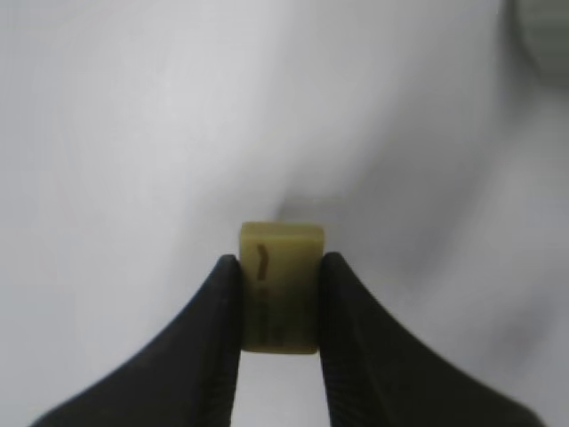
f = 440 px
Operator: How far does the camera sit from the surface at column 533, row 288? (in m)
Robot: I'd estimate 0.157 metres.
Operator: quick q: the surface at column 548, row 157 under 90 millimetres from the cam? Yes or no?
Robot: no
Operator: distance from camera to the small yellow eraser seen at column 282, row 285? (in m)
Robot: Roughly 0.106 metres from the viewpoint.
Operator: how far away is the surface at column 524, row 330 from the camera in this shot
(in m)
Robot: The camera is 0.163 metres from the surface at column 524, row 330.
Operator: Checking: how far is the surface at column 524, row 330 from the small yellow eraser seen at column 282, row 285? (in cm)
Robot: 10.9 centimetres
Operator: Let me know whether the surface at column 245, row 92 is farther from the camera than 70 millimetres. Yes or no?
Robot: yes
